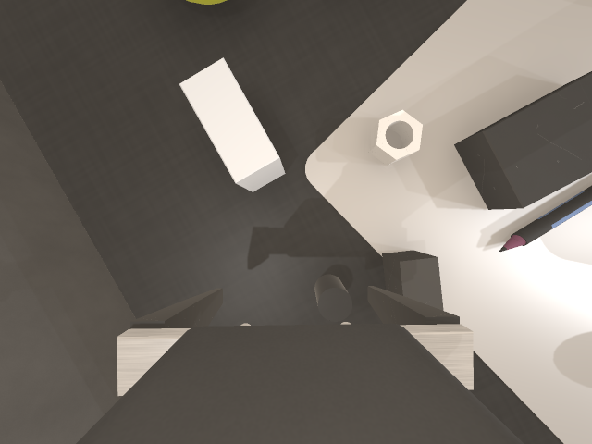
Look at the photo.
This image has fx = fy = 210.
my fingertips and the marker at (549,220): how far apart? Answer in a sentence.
The Euclidean distance from the gripper fingertips to the marker at (549,220) is 20.3 cm.
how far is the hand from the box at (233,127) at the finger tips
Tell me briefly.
Distance from the fingertips to the box at (233,127): 11.2 cm.
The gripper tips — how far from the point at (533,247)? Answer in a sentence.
The point at (533,247) sits 20.0 cm from the gripper's fingertips.
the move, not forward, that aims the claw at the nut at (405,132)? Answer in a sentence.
The sideways and vertical offset from the gripper's axis to the nut at (405,132) is 8.6 cm right and 11.7 cm up.
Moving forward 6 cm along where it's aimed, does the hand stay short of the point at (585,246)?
Nope.
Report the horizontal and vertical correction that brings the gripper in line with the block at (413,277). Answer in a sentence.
The end effector points straight at the block at (413,277) after shifting 8.1 cm right and 1.0 cm up.
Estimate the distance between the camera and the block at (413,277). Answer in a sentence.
The depth of the block at (413,277) is 14.1 cm.
